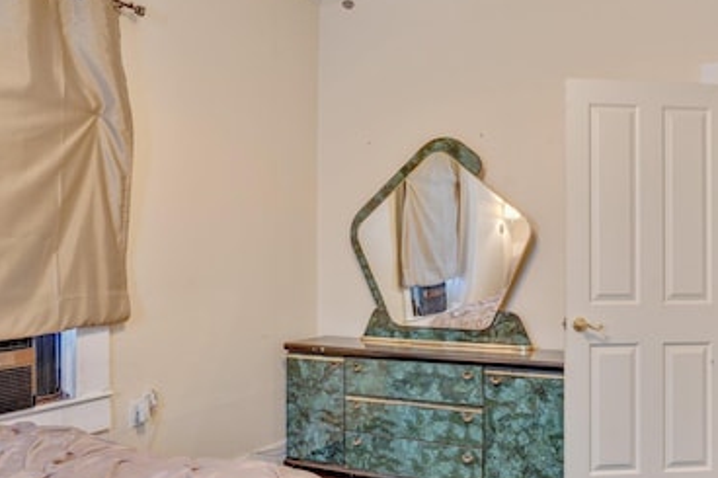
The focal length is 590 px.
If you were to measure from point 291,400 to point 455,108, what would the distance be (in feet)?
6.38

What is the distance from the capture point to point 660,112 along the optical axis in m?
2.62

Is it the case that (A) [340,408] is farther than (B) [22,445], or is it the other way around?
(A) [340,408]

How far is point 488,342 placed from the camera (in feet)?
10.7

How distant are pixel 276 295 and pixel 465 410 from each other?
1300 millimetres

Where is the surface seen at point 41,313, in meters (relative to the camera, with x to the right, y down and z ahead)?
(-1.13, 0.28, 2.37)

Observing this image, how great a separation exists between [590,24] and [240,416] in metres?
2.82

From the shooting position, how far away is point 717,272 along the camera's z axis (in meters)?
2.56

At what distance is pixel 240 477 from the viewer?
1.46 m

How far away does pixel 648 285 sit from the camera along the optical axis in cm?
259

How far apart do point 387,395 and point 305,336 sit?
2.60 feet

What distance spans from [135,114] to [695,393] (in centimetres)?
284

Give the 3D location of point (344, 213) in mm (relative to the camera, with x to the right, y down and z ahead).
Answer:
(-70, -154, 3839)

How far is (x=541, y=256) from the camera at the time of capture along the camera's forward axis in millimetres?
3186

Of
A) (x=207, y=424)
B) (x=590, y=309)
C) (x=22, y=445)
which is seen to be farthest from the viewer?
(x=207, y=424)

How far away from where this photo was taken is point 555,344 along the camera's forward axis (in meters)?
3.12

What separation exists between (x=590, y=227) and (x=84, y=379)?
7.38ft

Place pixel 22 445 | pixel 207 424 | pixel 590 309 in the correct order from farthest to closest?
pixel 207 424, pixel 590 309, pixel 22 445

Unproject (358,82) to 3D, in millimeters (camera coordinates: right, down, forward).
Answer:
(18, -972, 3822)

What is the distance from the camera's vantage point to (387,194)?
364cm

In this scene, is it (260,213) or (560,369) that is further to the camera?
(260,213)

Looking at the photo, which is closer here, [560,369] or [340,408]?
[560,369]

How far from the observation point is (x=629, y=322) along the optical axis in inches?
102
